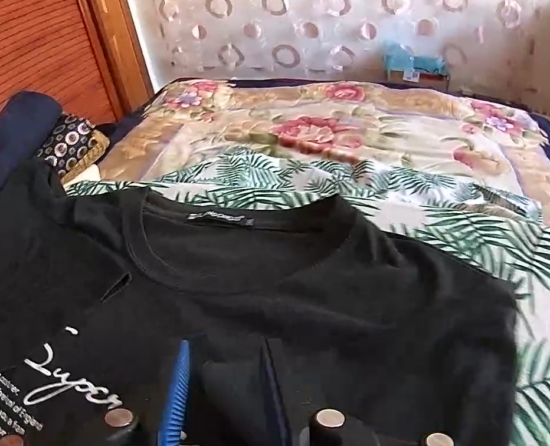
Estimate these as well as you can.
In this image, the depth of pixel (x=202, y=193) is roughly 34.6 cm.
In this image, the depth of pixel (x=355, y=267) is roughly 23.7 cm.
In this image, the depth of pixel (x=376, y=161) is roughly 79.1 cm.
